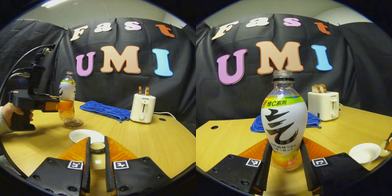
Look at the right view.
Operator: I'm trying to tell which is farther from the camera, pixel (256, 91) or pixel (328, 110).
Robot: pixel (256, 91)
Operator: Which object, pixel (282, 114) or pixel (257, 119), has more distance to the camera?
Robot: pixel (257, 119)
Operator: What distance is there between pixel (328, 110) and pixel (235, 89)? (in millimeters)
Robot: approx. 625 mm
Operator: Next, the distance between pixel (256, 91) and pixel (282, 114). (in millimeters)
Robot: approx. 553 mm
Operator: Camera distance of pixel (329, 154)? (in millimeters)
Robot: approx. 82 mm
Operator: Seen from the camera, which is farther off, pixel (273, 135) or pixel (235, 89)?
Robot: pixel (235, 89)
